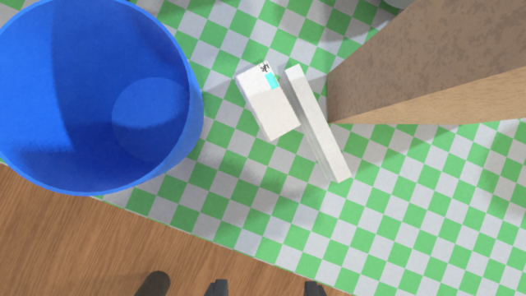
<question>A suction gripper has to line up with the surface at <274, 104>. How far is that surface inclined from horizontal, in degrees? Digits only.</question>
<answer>0</answer>
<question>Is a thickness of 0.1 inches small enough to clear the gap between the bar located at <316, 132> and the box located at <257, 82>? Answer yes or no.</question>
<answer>yes</answer>
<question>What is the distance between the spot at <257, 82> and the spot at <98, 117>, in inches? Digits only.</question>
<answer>4.3</answer>
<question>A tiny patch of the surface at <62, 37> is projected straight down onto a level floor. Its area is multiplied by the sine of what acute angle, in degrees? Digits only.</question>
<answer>1</answer>
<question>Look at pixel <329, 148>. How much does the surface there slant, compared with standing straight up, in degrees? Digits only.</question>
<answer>90</answer>
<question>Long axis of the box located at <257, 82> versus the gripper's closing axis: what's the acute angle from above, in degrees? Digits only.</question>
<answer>60</answer>
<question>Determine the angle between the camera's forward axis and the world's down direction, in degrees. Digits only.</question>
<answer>6</answer>
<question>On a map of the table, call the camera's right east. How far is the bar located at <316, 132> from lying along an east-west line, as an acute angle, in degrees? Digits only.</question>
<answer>64</answer>
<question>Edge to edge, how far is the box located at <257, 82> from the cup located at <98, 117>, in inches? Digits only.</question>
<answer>1.1</answer>
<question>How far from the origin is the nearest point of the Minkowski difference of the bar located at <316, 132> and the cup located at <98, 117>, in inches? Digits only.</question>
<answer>2.3</answer>
